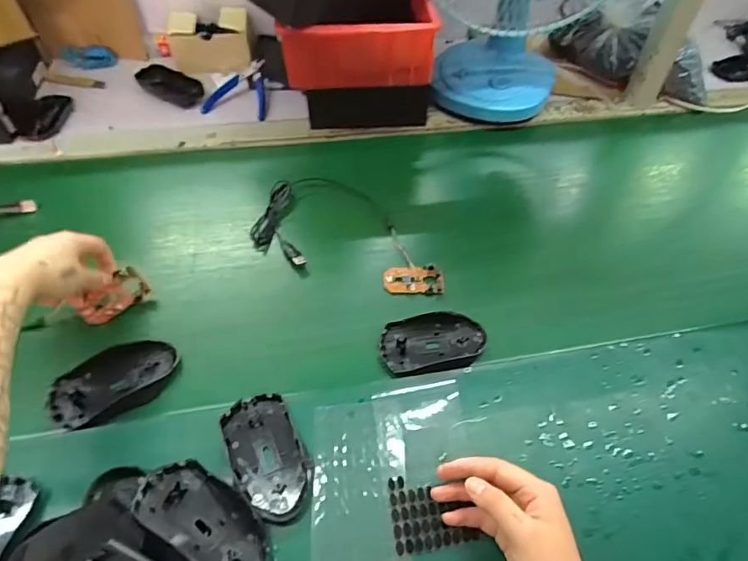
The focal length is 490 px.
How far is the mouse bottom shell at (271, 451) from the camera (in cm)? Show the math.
Edges: (241, 399), (288, 522)
Real size ≈ 11.8 cm
Size in pixels = √((288 - 241)² + (522 - 399)²) = 132 px
Distance = focal length × real size / size in pixels = 490 × 11.8 / 132 = 43.8 cm
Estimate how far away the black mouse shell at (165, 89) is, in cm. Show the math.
Edges: (136, 72), (202, 98)
Real size ≈ 11.3 cm
Size in pixels = √((202 - 136)² + (98 - 72)²) = 71 px
Distance = focal length × real size / size in pixels = 490 × 11.3 / 71 = 78.0 cm
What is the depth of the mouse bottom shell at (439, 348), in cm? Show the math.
Edges: (379, 352), (487, 335)
Real size ≈ 11.8 cm
Size in pixels = √((487 - 379)² + (352 - 335)²) = 109 px
Distance = focal length × real size / size in pixels = 490 × 11.8 / 109 = 53.0 cm
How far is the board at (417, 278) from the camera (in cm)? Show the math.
Edges: (382, 280), (444, 280)
Real size ≈ 7.2 cm
Size in pixels = 444 - 382 = 62 px
Distance = focal length × real size / size in pixels = 490 × 7.2 / 62 = 56.9 cm
